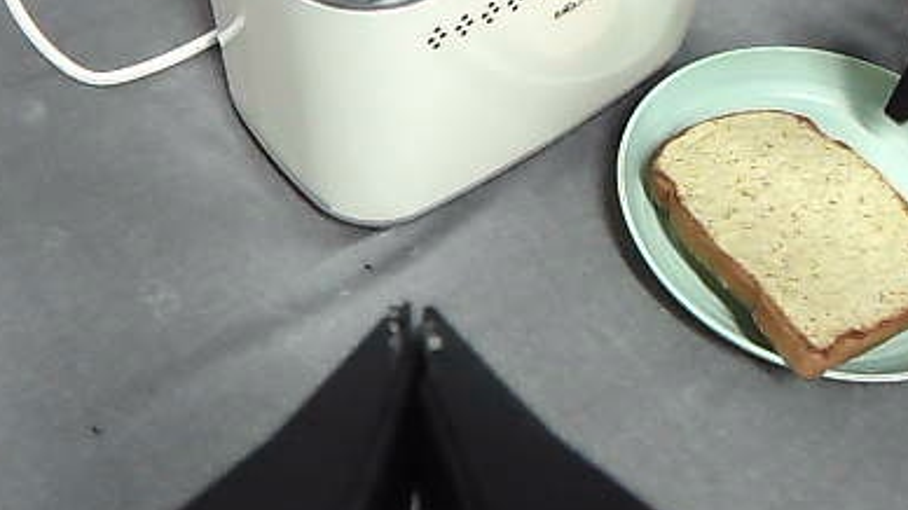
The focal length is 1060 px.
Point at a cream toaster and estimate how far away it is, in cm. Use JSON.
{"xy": [429, 8], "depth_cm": 41.4}
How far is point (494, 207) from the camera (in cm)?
55.1
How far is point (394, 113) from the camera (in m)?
0.456
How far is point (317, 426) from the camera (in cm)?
9.8
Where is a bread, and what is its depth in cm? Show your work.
Position in the image: (794, 221)
Opposite edges: (716, 120), (899, 330)
Apparent span = √((899 - 716)² + (330 - 120)²) = 279 px
Physical span ≈ 13.2 cm
Distance from the camera = focal length × physical span / apparent span = 1060 × 13.2 / 279 = 50.2 cm
